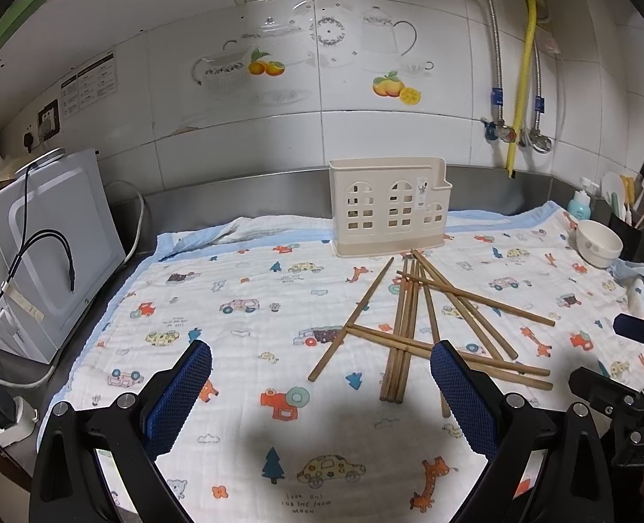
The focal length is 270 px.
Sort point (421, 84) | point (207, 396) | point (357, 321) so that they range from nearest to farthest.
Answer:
point (207, 396), point (357, 321), point (421, 84)

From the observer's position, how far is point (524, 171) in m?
0.53

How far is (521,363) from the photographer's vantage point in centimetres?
22.1

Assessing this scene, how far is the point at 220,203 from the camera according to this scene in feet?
1.58

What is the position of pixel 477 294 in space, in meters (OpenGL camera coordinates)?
(0.208, -0.043, -0.322)

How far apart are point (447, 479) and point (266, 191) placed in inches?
19.44

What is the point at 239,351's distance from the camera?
0.27 meters

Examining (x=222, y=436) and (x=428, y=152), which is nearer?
(x=222, y=436)

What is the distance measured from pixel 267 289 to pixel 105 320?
26.5 cm

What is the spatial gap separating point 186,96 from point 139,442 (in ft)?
1.75

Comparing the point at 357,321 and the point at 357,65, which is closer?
the point at 357,321

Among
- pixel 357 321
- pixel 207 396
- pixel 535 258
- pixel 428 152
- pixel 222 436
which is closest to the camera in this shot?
pixel 222 436

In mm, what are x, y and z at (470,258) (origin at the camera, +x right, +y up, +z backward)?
(245, 6, -402)

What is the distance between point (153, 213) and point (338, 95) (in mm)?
426

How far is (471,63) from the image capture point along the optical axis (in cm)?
39.9

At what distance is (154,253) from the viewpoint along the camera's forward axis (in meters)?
0.48

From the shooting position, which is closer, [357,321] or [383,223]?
[357,321]

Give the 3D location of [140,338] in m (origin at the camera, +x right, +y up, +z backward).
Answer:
(-0.231, -0.098, -0.281)

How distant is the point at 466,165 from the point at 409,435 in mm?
548

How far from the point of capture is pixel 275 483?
0.15 m

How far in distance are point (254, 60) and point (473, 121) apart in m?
0.46

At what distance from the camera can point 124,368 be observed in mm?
238

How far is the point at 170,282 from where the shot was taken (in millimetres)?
387
